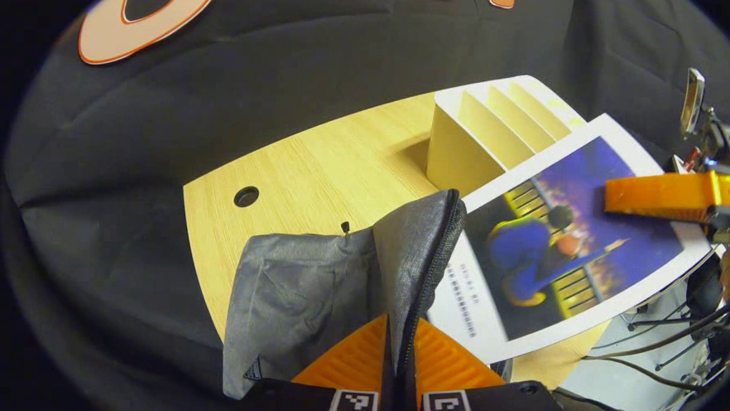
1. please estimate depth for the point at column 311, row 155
It's about 58.4 cm away.
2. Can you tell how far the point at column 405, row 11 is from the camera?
44.5 cm from the camera.
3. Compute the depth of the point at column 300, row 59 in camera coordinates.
I'd estimate 45.4 cm.
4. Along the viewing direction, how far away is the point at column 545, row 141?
I'd estimate 39.6 cm.
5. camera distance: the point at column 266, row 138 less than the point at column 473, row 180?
no
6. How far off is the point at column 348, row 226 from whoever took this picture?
The point at column 348, row 226 sits about 45.1 cm away.
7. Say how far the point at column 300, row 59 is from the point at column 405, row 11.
Looks like 27.2 cm.
